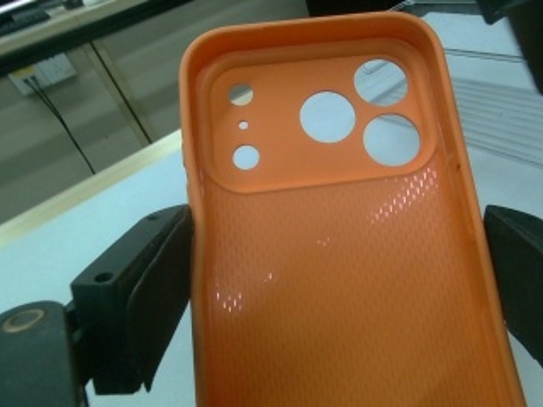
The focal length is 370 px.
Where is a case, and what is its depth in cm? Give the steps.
Pixel: (340, 246)
Endpoints: (195, 223), (476, 208)
Span in the image = √((476 - 195)² + (223 - 208)²) = 281 px
Real span ≈ 6.7 cm
Distance from the camera = focal length · real span / span in the image = 370 · 6.7 / 281 = 8.8 cm
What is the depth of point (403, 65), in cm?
10.3
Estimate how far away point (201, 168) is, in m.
0.093
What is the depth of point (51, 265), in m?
0.306
